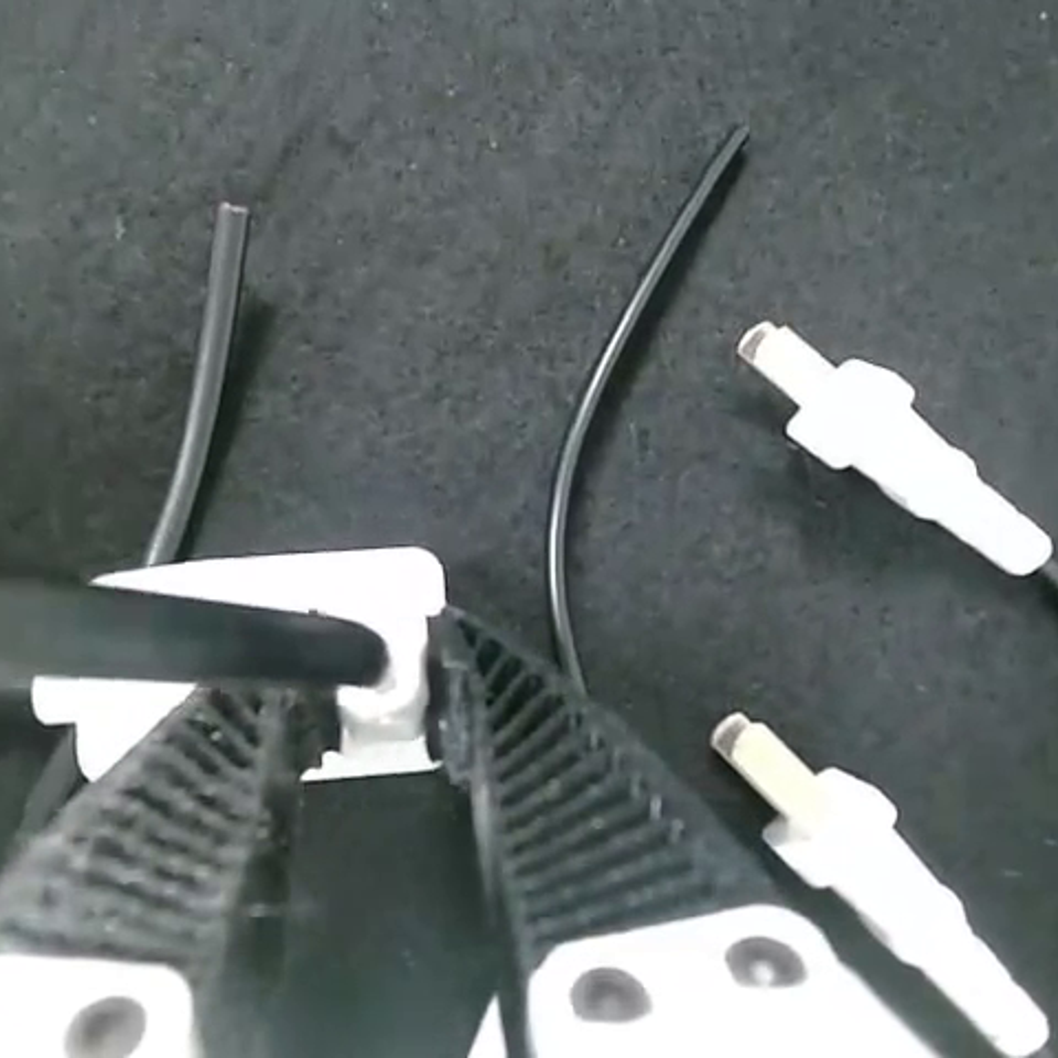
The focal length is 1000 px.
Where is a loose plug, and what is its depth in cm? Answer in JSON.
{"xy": [887, 441], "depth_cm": 13.6}
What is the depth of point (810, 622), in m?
0.148
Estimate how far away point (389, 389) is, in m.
0.156
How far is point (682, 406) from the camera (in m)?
0.155
